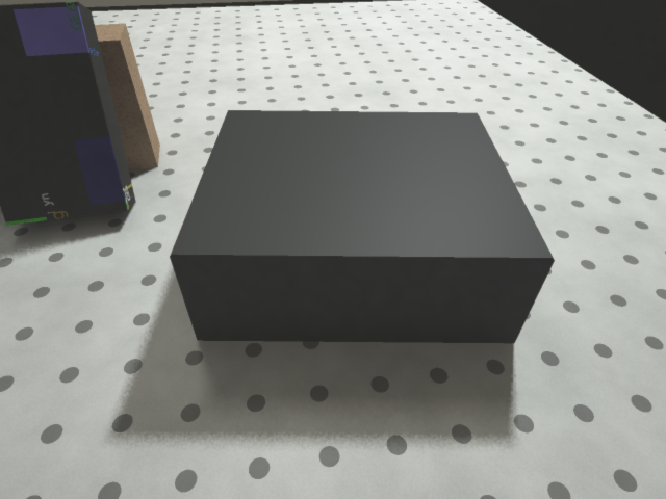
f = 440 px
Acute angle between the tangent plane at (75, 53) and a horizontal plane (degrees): 65 deg
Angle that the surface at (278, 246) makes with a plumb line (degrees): 90 deg
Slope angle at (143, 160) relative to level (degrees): 90 deg
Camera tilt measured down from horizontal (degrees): 43 deg
